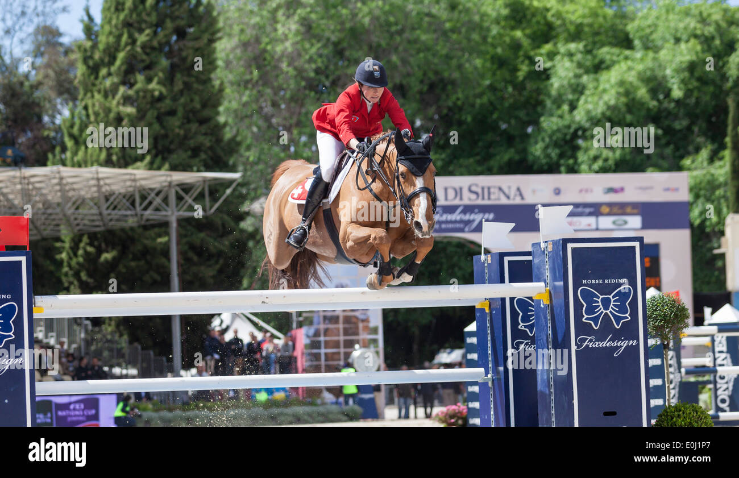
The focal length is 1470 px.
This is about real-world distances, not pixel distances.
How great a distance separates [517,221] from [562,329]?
23.1m

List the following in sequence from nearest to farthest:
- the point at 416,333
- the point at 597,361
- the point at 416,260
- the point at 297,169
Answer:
1. the point at 597,361
2. the point at 416,260
3. the point at 297,169
4. the point at 416,333

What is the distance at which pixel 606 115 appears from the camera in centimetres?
3703

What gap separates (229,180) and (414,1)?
1393 centimetres

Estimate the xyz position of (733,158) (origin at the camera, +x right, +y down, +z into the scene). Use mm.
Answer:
(8358, -1840, 33656)

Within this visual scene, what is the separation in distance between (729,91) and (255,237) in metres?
13.5

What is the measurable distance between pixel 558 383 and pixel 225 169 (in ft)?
89.8

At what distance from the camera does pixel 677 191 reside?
30.0 metres

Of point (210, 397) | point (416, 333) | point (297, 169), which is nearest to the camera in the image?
point (297, 169)

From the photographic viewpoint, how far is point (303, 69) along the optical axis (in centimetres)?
3709

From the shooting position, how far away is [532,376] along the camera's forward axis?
842 cm

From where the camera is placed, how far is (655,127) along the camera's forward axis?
1566 inches

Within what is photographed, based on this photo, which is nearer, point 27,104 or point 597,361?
point 597,361

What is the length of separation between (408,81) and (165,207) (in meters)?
12.9

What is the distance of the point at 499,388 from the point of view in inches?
333

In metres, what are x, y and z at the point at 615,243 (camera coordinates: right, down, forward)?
(1.14, 0.02, 6.80)

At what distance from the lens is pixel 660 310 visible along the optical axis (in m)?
8.83

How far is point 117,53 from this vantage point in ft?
110

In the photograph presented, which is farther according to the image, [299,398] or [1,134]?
[1,134]

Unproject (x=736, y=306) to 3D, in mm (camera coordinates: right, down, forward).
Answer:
(6132, 1130, 24500)

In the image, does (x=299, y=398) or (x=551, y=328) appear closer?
(x=551, y=328)

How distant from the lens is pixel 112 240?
32.8 meters

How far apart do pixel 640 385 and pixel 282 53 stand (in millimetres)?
31058
